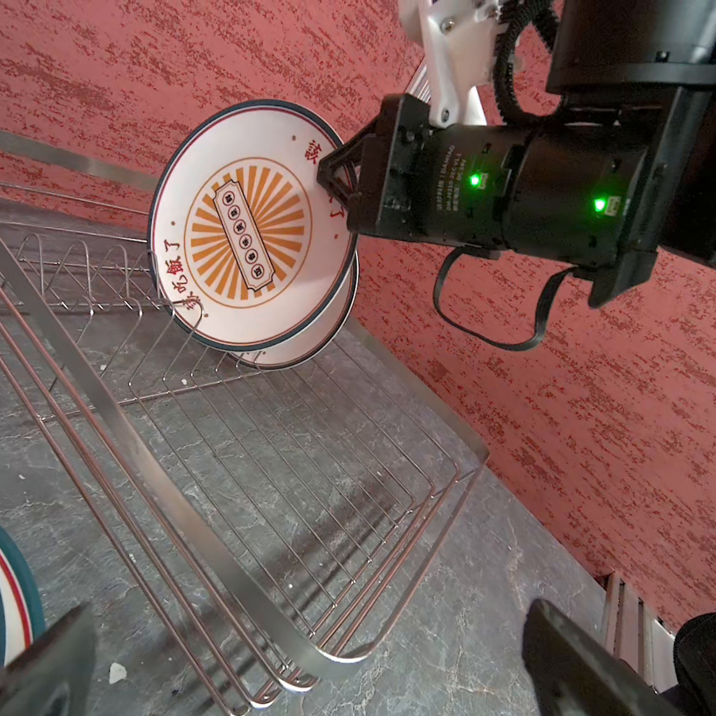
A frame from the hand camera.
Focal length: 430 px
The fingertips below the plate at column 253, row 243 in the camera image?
yes

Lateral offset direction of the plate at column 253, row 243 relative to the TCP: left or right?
left

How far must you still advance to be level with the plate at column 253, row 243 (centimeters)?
approximately 30.1cm

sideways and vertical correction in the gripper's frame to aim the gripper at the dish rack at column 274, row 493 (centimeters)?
left by 2.7cm, then down by 15.7cm

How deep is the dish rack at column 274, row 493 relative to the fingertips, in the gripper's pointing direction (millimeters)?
approximately 228mm

